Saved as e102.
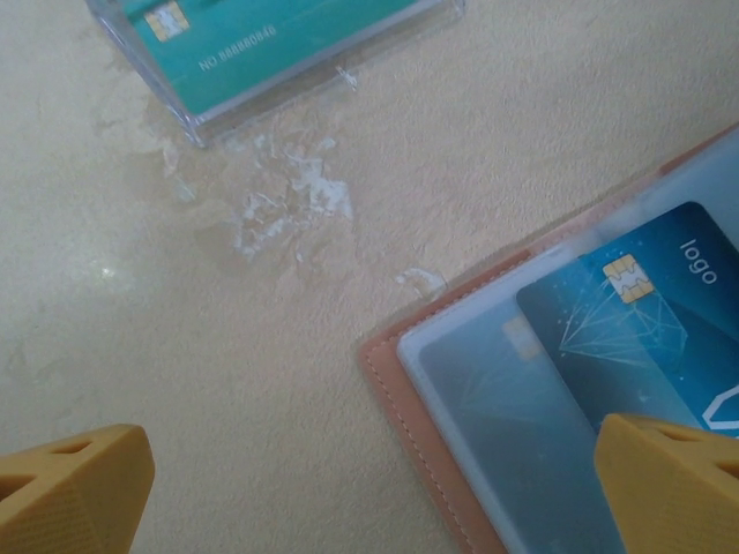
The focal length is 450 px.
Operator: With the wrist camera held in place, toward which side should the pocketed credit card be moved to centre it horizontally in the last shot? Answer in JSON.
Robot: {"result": "left"}
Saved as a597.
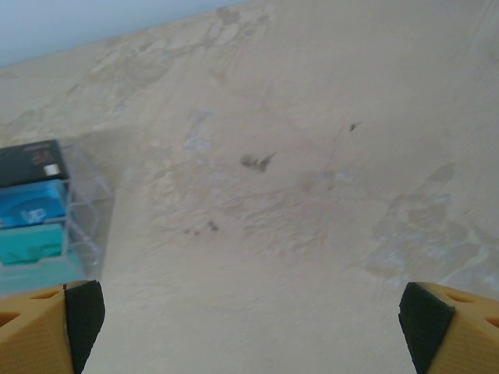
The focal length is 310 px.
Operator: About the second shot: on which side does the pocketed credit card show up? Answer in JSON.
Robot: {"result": "left"}
